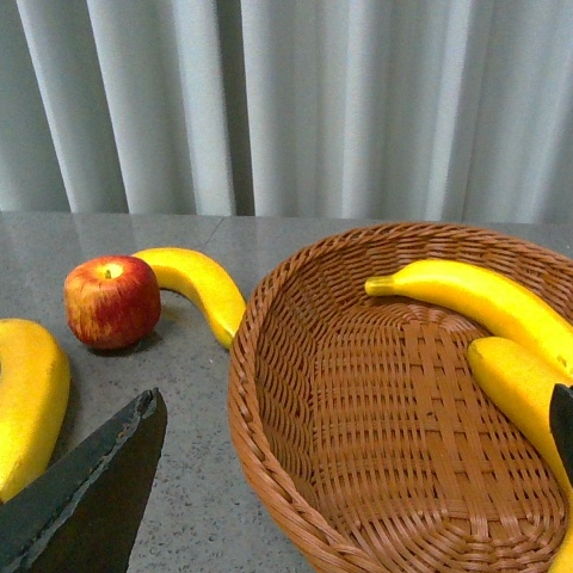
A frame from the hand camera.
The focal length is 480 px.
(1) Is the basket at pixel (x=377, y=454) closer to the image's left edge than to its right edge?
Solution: no
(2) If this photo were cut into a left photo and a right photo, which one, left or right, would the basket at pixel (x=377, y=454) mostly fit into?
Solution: right
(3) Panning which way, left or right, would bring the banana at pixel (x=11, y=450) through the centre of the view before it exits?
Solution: left
